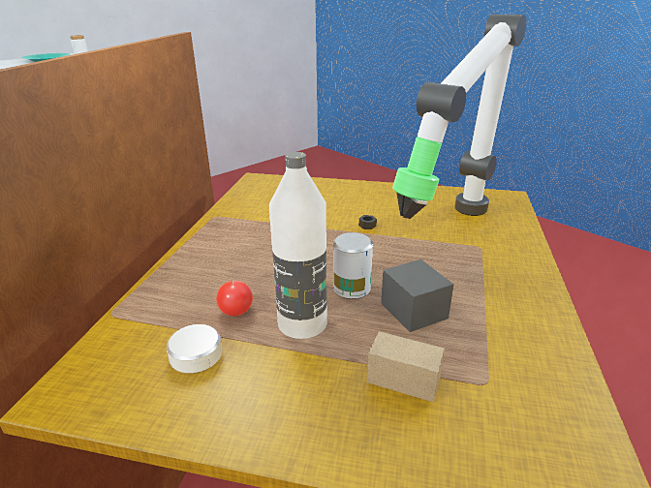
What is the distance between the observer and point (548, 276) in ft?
3.128

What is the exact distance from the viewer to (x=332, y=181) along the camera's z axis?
1417mm

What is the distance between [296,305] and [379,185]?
0.720m

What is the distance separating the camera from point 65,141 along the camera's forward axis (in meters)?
0.890

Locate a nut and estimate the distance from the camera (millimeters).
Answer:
(367, 222), 1130 millimeters

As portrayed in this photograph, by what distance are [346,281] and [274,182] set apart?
640 millimetres

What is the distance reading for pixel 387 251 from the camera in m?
1.044

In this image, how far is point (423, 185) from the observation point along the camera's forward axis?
87.7 cm

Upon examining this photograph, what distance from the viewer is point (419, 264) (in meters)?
0.850

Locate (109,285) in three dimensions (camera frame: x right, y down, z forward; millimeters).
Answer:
(-503, 96, 1067)

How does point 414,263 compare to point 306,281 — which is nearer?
point 306,281

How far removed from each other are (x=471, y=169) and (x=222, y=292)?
0.698 m

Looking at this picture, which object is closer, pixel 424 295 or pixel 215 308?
pixel 424 295

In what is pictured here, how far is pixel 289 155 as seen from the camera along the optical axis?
0.674 m

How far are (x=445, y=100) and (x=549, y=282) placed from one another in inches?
16.64

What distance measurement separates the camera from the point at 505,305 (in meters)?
0.869

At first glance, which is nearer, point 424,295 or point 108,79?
point 424,295

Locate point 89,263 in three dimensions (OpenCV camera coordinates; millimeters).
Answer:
(-512, 43, 991)

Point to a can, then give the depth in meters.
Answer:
[352,265], 0.844 meters

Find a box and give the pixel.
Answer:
(405, 365)
